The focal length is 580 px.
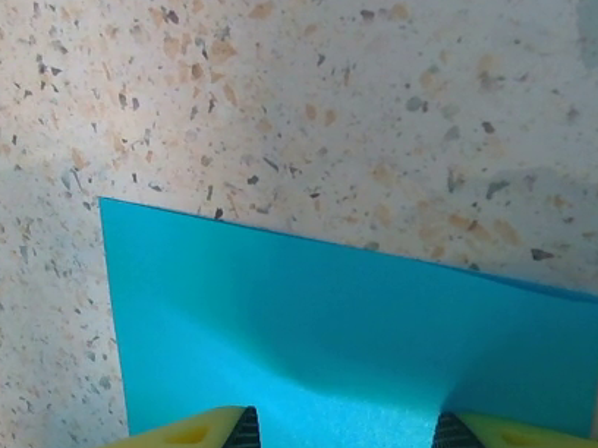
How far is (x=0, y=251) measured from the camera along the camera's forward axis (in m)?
0.14

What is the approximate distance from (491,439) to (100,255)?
8.7 cm

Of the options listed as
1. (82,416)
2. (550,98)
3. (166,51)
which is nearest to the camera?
(550,98)

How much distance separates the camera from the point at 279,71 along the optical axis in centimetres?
8.8

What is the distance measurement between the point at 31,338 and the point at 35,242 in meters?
0.03

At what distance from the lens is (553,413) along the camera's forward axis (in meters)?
0.08

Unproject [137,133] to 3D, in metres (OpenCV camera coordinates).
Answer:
(-0.030, -0.017, 0.108)

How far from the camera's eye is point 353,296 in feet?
0.30

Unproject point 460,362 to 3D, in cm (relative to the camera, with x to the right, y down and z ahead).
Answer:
(2.4, 2.1, 8.5)

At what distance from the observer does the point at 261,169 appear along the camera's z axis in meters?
0.10

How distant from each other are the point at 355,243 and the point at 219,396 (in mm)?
48

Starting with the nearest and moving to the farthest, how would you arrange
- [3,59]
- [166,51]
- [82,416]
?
[166,51] < [3,59] < [82,416]

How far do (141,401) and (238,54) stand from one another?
8.2 centimetres

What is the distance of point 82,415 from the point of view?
147 mm

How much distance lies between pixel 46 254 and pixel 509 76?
0.11m

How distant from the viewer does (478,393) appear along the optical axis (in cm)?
8.5

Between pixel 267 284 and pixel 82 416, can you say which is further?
pixel 82 416

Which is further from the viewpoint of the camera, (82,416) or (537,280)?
(82,416)

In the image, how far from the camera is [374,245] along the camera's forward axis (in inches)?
3.45

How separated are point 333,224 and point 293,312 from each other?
0.061 feet

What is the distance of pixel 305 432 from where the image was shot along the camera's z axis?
10.6cm

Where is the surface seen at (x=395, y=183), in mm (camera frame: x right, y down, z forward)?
(14, -6, 83)

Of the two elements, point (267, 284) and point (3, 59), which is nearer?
point (267, 284)
